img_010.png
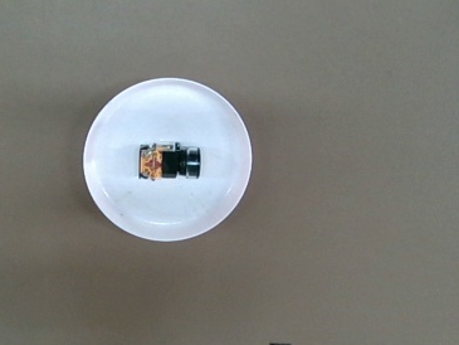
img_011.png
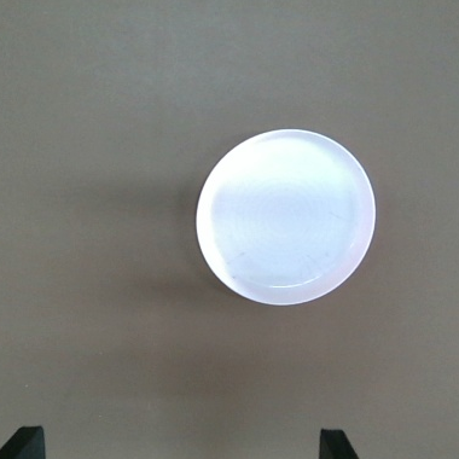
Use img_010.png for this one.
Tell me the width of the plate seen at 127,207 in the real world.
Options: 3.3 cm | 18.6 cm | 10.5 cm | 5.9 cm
18.6 cm
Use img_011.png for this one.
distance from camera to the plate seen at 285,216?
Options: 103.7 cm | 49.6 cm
49.6 cm
